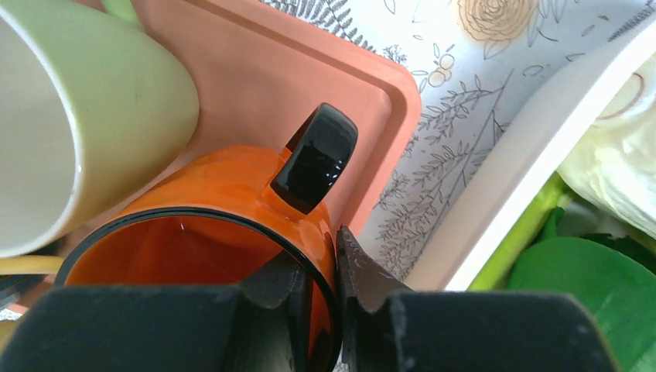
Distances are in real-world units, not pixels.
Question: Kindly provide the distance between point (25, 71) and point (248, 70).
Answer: About 0.096m.

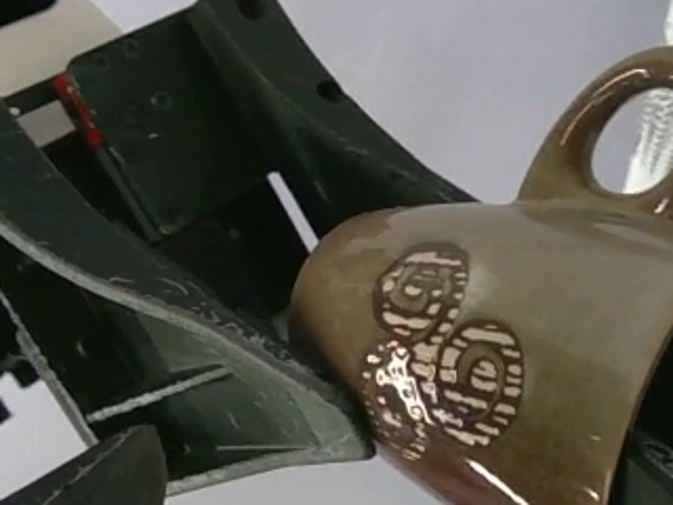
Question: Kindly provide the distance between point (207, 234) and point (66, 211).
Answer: About 0.052m.

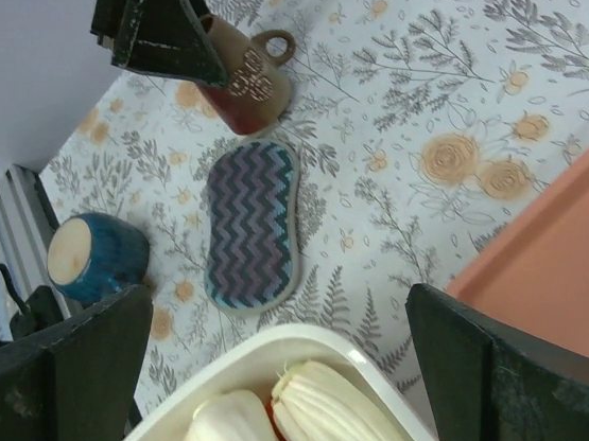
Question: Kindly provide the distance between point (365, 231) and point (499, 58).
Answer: About 0.156m.

